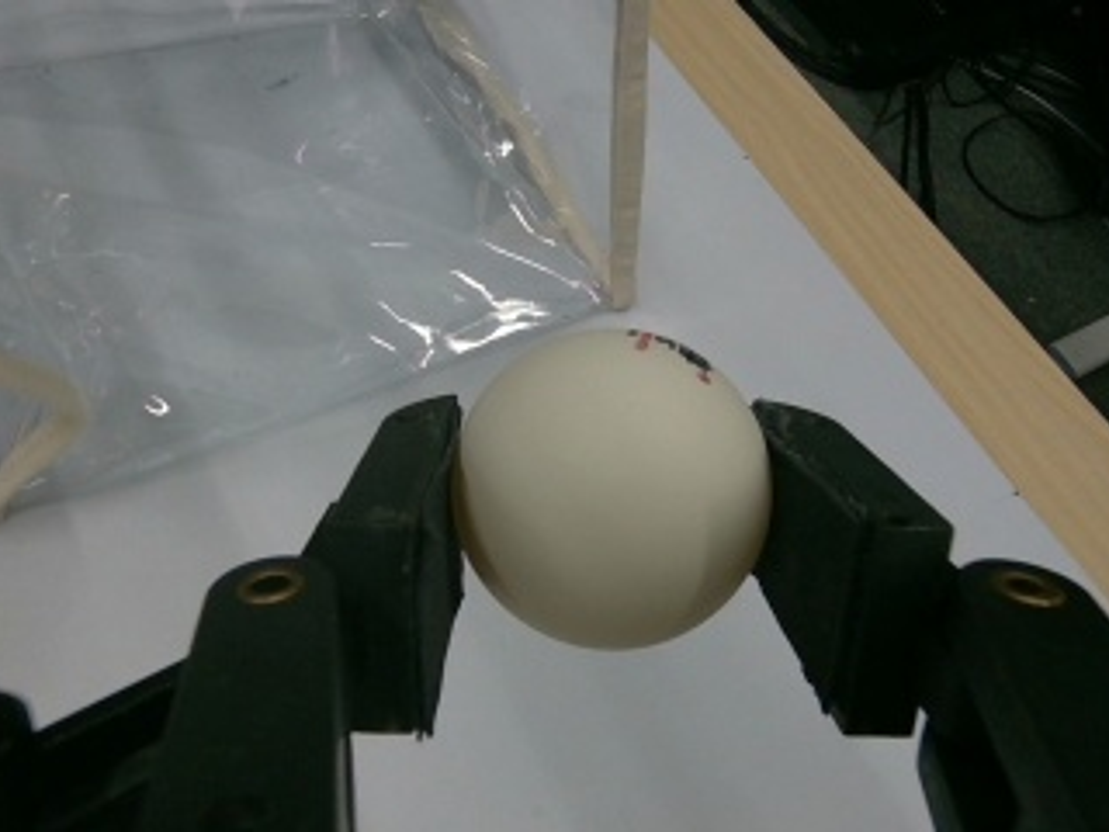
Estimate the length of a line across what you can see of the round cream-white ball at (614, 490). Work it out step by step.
Real span ≈ 3.6 cm
Endpoints: (455, 490), (771, 490)
Span in the image = 771 - 455 = 316 px
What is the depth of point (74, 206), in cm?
29.3
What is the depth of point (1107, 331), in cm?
121.2
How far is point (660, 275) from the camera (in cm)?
33.0
